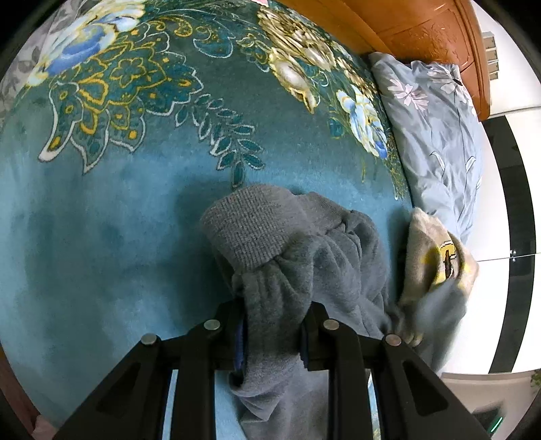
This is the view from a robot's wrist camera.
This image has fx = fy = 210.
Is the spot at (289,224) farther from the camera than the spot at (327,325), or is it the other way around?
The spot at (289,224) is the more distant one.
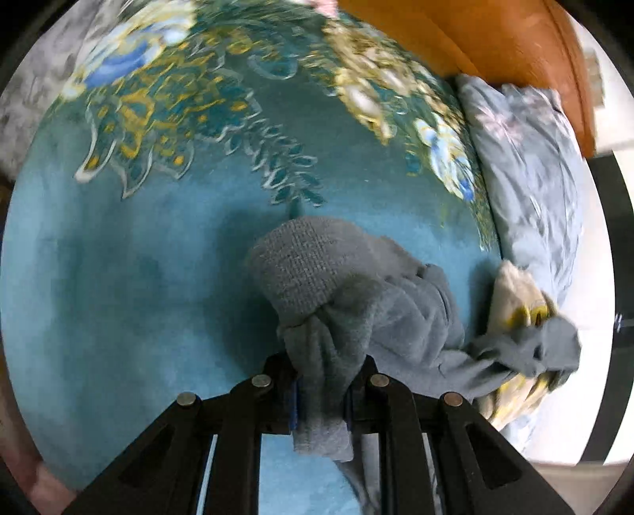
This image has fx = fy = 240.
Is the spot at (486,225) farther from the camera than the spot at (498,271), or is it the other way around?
The spot at (486,225) is the more distant one.
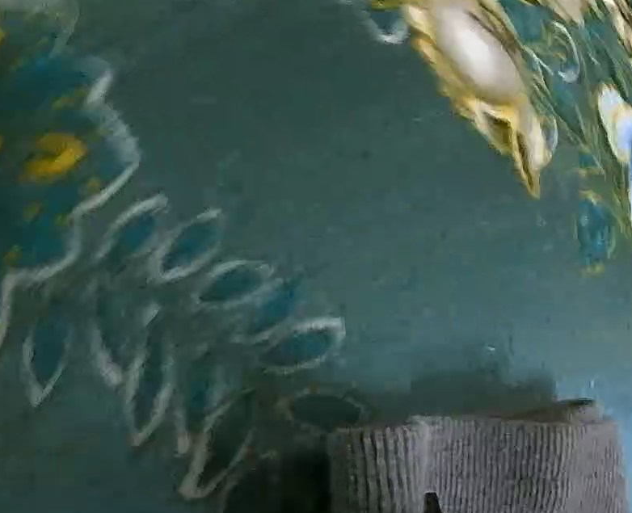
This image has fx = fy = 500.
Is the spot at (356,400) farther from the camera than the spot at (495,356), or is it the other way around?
The spot at (495,356) is the more distant one.
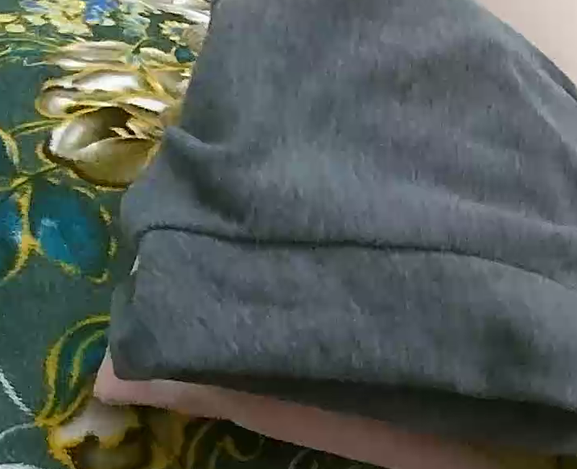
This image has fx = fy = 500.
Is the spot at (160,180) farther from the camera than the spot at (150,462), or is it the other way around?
The spot at (150,462) is the more distant one.
